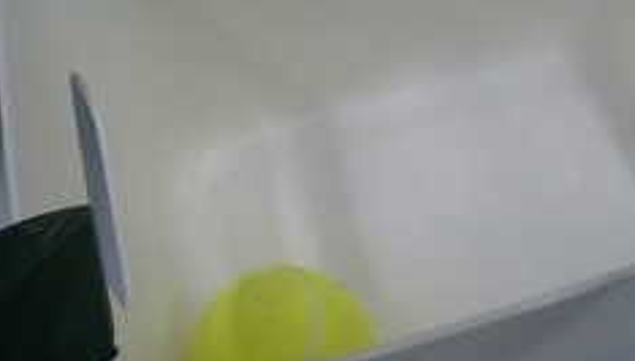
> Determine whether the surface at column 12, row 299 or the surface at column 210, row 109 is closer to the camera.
The surface at column 12, row 299 is closest.
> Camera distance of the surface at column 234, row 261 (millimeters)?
Depth: 277 millimetres.
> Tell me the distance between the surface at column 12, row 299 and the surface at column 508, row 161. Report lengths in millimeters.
I get 265 millimetres.
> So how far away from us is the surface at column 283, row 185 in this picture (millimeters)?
It's 296 millimetres away.
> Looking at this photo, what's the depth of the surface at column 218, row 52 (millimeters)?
Maybe 272 millimetres.
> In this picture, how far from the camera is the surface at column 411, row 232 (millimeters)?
279 millimetres.
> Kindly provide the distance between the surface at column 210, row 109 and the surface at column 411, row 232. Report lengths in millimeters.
The distance is about 112 millimetres.
